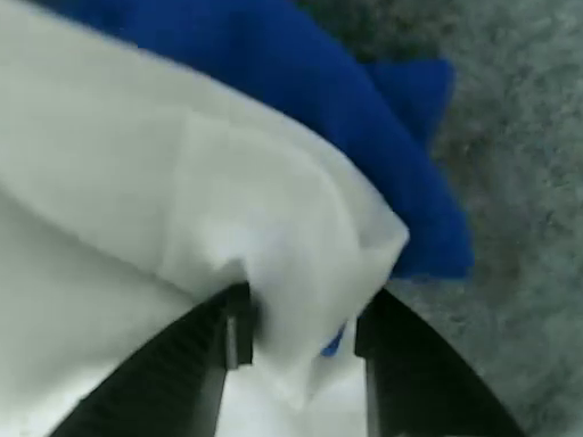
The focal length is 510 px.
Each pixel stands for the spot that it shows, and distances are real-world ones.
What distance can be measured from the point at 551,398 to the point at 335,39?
0.159 m

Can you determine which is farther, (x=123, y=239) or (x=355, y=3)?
(x=123, y=239)

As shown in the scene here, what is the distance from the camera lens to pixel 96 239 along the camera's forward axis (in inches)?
6.14

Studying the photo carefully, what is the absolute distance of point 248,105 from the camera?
0.435 feet

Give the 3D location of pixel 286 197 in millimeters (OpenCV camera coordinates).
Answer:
(-1, -6, 145)

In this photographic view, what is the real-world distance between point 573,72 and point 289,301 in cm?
9.8

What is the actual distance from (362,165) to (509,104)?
1.55 inches

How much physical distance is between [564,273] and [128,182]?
0.135m

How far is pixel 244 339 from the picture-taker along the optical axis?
14.2 centimetres

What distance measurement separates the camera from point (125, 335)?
0.165 m

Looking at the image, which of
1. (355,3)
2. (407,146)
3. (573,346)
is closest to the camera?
(355,3)

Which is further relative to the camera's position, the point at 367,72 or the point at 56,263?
the point at 56,263

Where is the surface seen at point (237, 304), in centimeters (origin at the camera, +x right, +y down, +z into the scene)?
(-1.5, 2.4, 14.4)

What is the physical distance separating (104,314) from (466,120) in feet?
0.398

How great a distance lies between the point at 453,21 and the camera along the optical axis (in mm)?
117

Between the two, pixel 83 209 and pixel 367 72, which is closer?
pixel 367 72

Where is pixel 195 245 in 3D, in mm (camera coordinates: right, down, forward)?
(-30, 8, 158)

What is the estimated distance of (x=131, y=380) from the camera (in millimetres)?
110

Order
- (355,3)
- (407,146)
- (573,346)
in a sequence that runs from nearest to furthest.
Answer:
(355,3)
(407,146)
(573,346)

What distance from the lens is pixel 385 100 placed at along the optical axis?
0.134 metres

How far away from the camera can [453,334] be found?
0.171m

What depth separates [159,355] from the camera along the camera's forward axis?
11.9 cm
